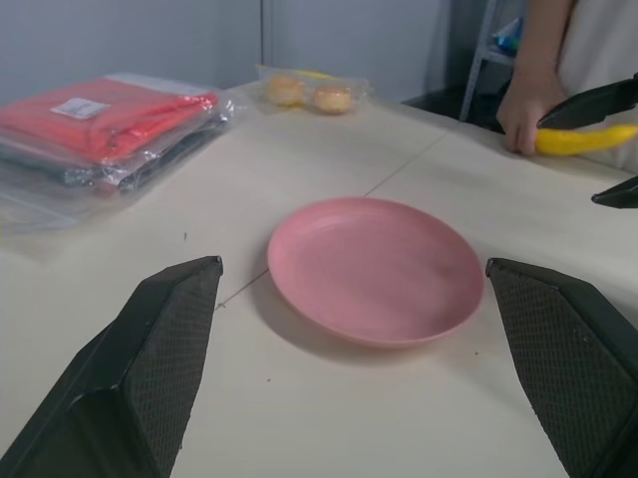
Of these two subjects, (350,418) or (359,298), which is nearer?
(350,418)

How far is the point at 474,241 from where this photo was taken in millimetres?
423

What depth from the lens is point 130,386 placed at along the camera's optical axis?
0.06 metres

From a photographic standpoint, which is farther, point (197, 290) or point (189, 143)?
point (189, 143)

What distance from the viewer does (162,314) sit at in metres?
0.07

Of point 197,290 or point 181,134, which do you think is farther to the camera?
point 181,134

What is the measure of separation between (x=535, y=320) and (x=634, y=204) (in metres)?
0.23

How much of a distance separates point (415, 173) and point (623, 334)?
496 mm

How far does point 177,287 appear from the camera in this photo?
0.08 metres

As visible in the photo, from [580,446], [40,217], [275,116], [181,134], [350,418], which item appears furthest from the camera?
[275,116]

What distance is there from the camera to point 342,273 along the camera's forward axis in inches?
14.09

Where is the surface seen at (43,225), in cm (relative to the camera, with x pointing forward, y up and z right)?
(38.4, 1.5, -27.3)

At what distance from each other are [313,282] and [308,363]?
0.261 ft

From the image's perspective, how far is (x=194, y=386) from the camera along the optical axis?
82 mm

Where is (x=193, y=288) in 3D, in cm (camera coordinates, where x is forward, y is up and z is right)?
(8.3, -1.0, -2.6)

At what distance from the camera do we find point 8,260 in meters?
0.35

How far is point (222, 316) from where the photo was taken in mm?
316

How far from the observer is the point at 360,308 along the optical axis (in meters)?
0.33

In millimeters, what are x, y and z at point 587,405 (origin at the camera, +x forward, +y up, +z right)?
(67, -28, 46)

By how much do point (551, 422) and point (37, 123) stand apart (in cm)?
56.9

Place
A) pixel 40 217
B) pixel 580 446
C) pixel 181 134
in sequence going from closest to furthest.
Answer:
pixel 580 446 → pixel 40 217 → pixel 181 134
